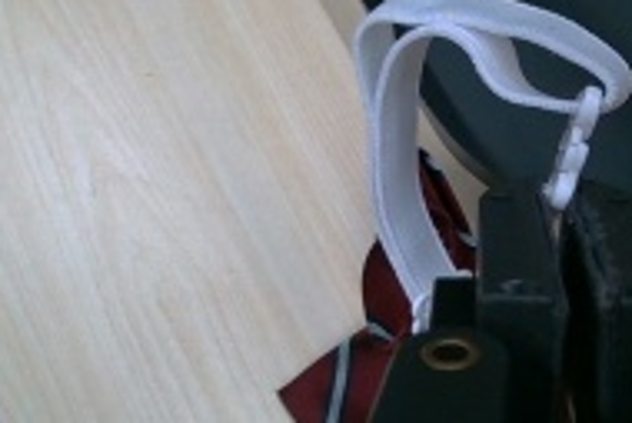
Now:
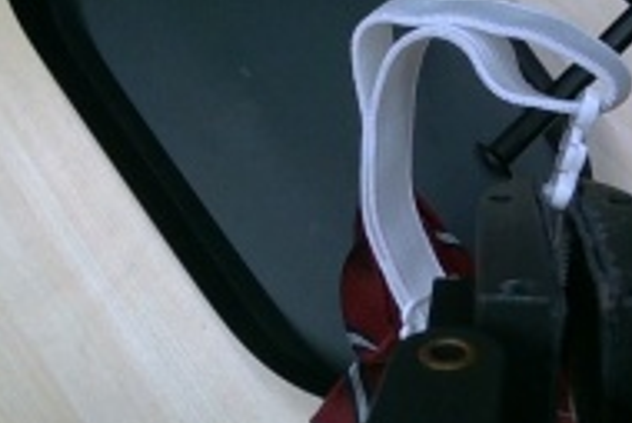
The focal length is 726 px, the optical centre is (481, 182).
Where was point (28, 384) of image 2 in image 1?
[177, 159]
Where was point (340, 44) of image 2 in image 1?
out of view
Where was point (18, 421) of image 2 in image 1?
[161, 196]
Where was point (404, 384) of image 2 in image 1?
on the gripper
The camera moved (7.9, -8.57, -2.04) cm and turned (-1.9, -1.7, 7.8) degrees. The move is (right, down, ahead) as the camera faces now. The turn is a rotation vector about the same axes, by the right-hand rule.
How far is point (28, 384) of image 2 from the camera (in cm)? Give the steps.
Match in image 1: (177, 159)
Lens distortion: small
Without the rotation = (177, 159) rotated by (1.9, 1.7, -7.8) degrees = (200, 175)
Parallax in y = 175 - 384 = -209 px
Pixels from centre = 175 - 182 = -7 px
Depth = (focal length * move down - pixels from centre * move ahead) / parallax = (726 * (-8.57) - (-7) * (-2.04)) / (-209) = (-6221.82 - 14.28) / (-209) = -6236.1 / (-209) = 29.8 cm
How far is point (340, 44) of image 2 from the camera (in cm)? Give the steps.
Match in image 1: out of view, so can't triangulate
Depth by eye ~ 31.0 cm
